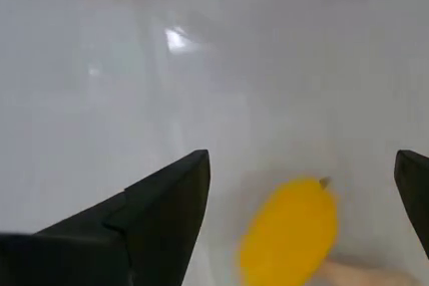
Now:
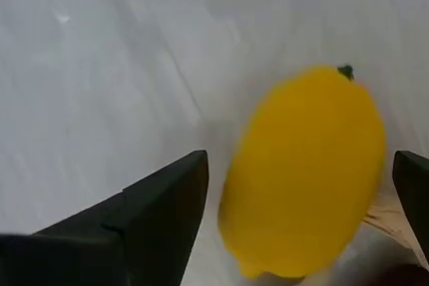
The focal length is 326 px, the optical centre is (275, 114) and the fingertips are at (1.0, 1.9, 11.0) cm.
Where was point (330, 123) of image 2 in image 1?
[310, 216]
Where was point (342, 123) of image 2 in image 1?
[317, 217]
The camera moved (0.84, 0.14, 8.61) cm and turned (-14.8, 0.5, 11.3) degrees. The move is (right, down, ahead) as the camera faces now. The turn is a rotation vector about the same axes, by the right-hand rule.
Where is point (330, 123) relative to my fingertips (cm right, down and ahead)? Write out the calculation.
Same point in image 1: (310, 216)
Lens distortion: small, but the shift is too small to rely on once the turn is undone
Estimated depth ≈ 9.2 cm
Right of the camera = (x - centre x) × depth / focal length = (330 - 275) × 9.2 / 326 = 1.6 cm
Down from the camera = (y - centre y) × depth / focal length = (123 - 114) × 9.2 / 326 = 0.3 cm
From the fingertips = (right, down, depth) - fingertips = (1.6, 0.3, 9.2) - (1.0, 1.9, 11.0) = (0.6, -1.6, -1.8) cm
Between the fingers? no
